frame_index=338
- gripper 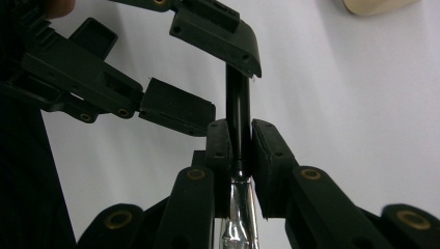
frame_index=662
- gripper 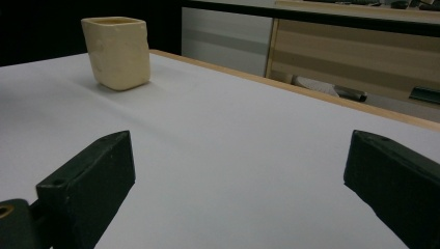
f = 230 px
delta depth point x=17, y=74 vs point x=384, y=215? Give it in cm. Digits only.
36.6

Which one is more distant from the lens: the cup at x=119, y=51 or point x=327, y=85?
point x=327, y=85

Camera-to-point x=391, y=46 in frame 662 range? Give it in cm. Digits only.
114.4

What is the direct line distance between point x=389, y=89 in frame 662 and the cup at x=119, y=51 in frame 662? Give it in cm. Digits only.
141.1

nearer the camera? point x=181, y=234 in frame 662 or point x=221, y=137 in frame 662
point x=181, y=234 in frame 662

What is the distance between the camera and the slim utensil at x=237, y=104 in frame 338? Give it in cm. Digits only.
9.0

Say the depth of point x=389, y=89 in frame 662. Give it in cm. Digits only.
123.7

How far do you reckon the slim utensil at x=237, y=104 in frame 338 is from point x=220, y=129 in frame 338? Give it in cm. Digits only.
1.2

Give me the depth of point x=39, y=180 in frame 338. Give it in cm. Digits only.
28.5

